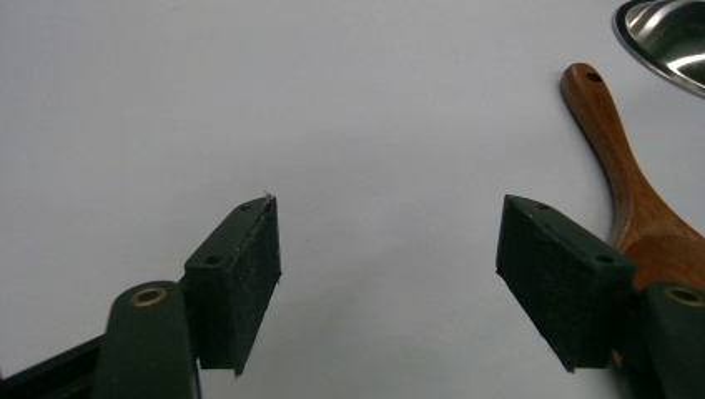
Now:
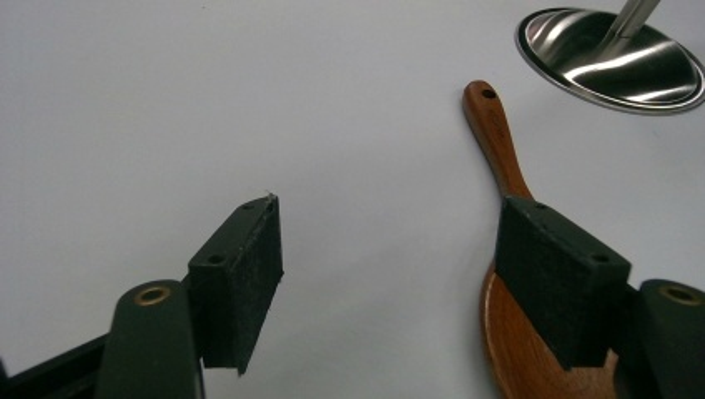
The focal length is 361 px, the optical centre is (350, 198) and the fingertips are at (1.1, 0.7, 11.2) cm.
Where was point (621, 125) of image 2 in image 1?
out of view
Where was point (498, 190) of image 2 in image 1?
[605, 177]
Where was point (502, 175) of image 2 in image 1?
[614, 161]
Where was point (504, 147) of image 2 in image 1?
[615, 132]
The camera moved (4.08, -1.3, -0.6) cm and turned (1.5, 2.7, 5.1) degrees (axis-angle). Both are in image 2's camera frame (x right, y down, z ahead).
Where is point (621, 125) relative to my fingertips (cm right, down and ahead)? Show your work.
In image 1: out of view, so can't triangulate
Depth by eye ≈ 23.9 cm
Right of the camera ≈ 18.1 cm
Down from the camera ≈ -4.9 cm
From the fingertips = (right, down, depth) - fingertips = (18.1, -4.9, 23.9) - (1.1, 0.7, 11.2) = (17.0, -5.6, 12.7) cm
If I closed now, would that point be between the fingertips? no
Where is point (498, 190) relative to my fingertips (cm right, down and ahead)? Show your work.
In image 1: (605, 177)
Lens distortion: small
Without the rotation = (605, 177) rotated by (-1.5, -2.7, -5.1) degrees = (578, 166)
Disparity in x = 578 - 498 = 80 px
Pixels from centre = 578 - 350 = 228 px
Depth = (focal length × move right - pixels from centre × move ahead) / disparity = (361 × 4.08 - 228 × (-0.6)) / 80 = (1472.88 - (-136.8)) / 80 = 1609.68 / 80 = 20.1 cm
Right of the camera = (x - centre x) × depth / focal length = (498 - 350) × 20.1 / 361 = 8.2 cm
Down from the camera = (y - centre y) × depth / focal length = (190 - 198) × 20.1 / 361 = -0.4 cm
From the fingertips = (right, down, depth) - fingertips = (8.2, -0.4, 20.1) - (1.1, 0.7, 11.2) = (7.1, -1.1, 8.9) cm
If I closed now, would that point be between the fingertips? no
